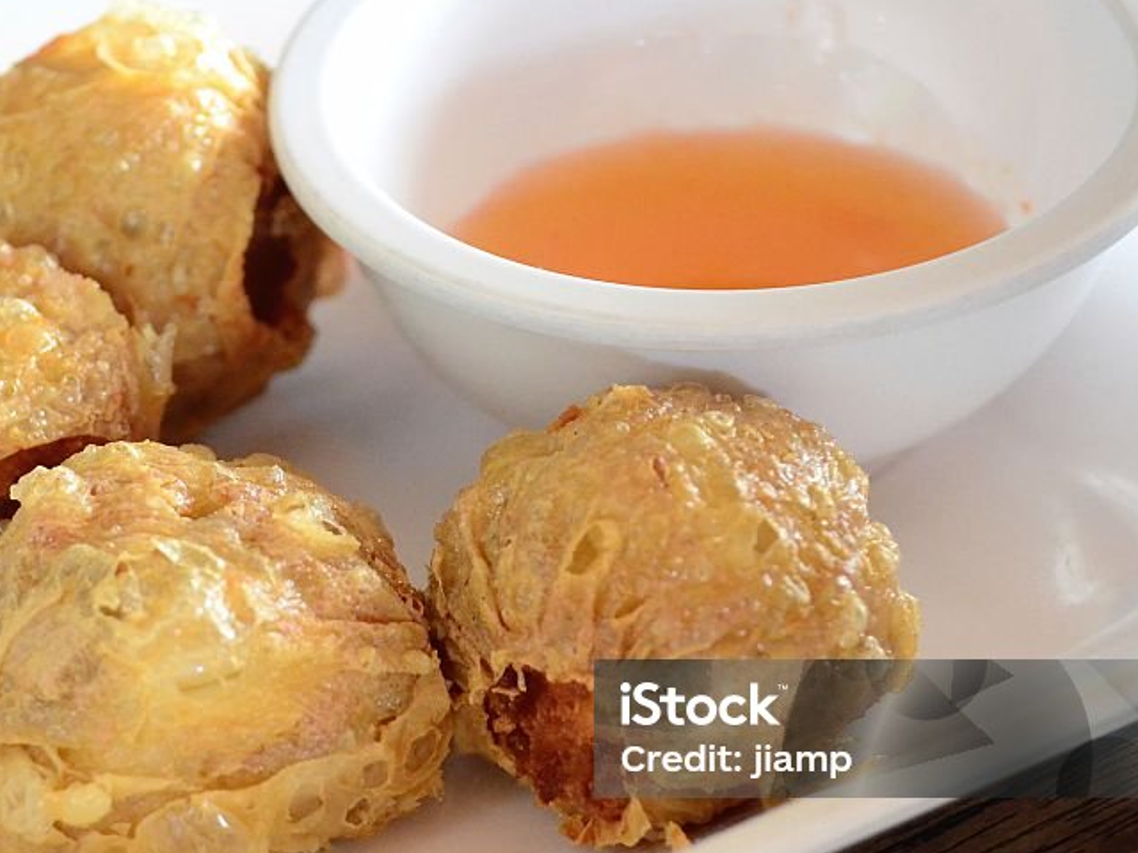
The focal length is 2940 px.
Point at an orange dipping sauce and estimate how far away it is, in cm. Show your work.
Position in the image: (728, 210)
Endpoints: (456, 231), (996, 210)
Apparent span = sqrt((996 - 456)^2 + (231 - 210)^2) = 540 px
True span: about 5.1 cm
Depth = focal length * true span / apparent span = 2940 * 5.1 / 540 = 27.8 cm
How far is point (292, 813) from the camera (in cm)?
22.6
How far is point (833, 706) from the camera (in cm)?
22.4
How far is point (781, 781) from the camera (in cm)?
22.7
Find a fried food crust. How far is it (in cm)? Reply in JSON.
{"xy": [178, 685], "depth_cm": 22.1}
